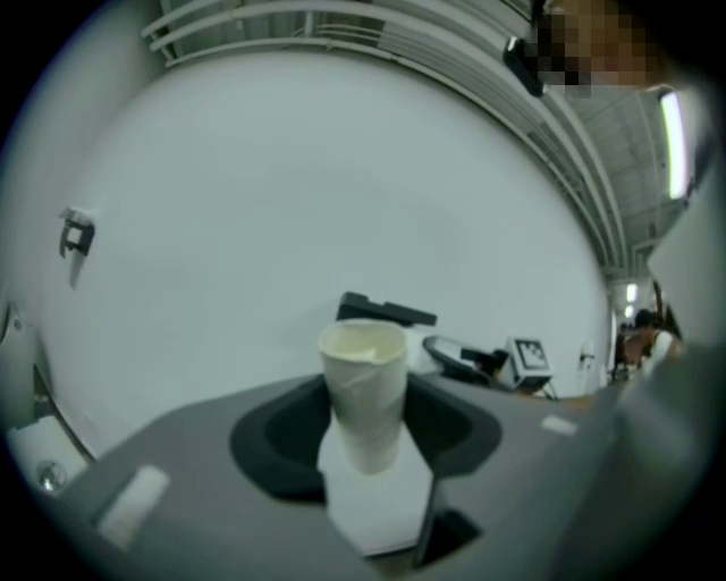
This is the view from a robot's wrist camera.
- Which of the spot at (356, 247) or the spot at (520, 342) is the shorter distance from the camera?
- the spot at (520, 342)
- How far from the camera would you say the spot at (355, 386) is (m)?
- ~0.071 m
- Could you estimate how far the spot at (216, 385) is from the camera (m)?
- ~0.272 m
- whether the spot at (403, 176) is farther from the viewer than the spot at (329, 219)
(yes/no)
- yes
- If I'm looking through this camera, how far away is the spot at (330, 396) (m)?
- ~0.084 m
